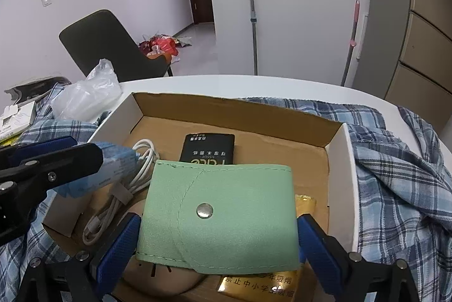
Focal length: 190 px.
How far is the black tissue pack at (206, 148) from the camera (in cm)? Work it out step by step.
Actual span: about 4.7 cm
Edge pixels: (182, 147), (234, 150)
Apparent span = sqrt((234 - 182)^2 + (150 - 147)^2) = 52 px
Distance = focal length * actual span / apparent span = 190 * 4.7 / 52 = 17.2 cm
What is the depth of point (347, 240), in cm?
9.8
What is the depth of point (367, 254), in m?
0.115
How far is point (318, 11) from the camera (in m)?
0.734
